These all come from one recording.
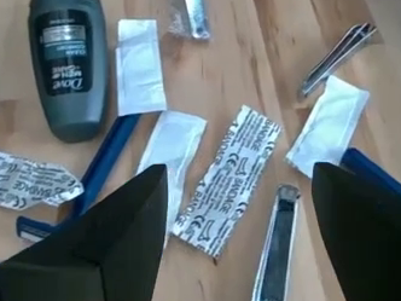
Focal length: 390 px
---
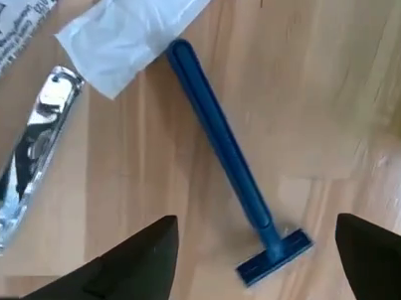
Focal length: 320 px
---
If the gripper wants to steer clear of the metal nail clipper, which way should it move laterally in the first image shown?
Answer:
left
